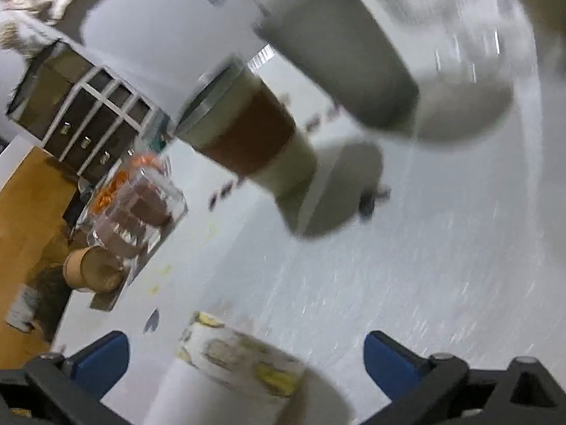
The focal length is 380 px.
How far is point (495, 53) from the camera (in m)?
0.198
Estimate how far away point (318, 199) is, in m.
0.273
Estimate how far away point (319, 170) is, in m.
0.292
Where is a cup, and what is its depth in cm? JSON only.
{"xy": [236, 123], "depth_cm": 25.5}
